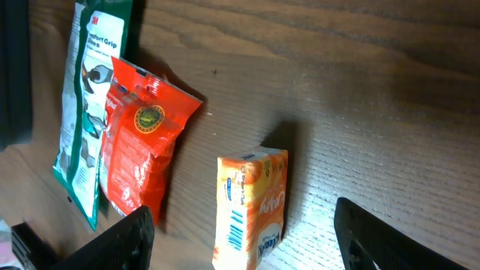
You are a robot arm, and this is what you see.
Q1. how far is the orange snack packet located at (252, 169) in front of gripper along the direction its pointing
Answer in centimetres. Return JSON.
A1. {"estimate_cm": 4}

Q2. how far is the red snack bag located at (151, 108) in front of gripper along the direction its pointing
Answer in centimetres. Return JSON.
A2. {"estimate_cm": 14}

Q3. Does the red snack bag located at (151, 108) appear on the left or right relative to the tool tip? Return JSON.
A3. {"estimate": "left"}

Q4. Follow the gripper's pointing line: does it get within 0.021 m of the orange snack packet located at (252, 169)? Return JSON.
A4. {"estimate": true}

